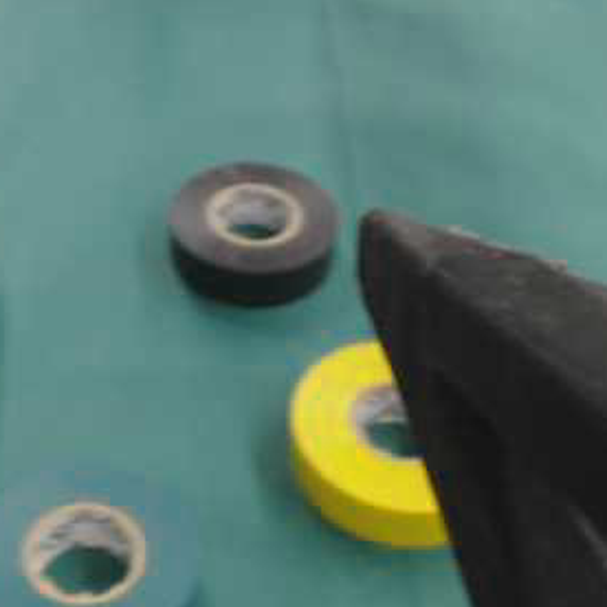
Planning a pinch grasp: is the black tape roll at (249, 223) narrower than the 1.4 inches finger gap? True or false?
False.

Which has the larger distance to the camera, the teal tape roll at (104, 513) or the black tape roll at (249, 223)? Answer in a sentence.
The black tape roll is more distant.

